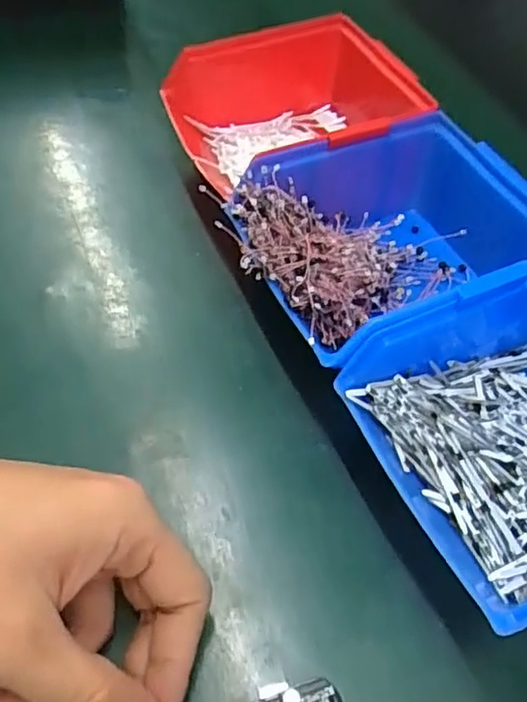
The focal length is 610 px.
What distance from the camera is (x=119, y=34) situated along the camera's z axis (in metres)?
0.510

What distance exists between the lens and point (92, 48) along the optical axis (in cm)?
51.2

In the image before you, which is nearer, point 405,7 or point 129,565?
point 129,565

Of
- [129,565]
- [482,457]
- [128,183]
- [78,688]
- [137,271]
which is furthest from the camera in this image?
[128,183]

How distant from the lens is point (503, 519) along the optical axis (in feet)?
0.841

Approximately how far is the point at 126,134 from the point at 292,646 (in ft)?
1.178

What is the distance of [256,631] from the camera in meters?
0.244

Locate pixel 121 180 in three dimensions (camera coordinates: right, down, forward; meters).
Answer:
(-0.094, -0.114, 0.416)

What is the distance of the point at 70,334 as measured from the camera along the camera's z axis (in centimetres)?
32.8

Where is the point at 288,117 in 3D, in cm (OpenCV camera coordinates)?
(1.8, -16.6, 43.8)

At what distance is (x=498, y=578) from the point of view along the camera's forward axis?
0.797 ft

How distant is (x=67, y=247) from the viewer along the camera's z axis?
364mm

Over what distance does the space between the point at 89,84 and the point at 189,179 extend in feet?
0.488

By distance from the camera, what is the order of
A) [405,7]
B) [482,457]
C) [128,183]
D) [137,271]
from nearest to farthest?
[482,457] < [137,271] < [128,183] < [405,7]

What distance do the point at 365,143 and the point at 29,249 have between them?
202mm

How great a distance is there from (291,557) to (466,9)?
3.121 feet

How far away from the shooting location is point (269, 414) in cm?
30.7

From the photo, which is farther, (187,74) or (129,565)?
(187,74)

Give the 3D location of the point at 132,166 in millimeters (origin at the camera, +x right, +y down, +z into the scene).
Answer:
(-89, -125, 423)

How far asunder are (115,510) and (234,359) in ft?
0.432

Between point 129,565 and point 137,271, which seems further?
point 137,271

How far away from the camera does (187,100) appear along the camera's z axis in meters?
0.393

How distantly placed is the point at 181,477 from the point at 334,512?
72 millimetres
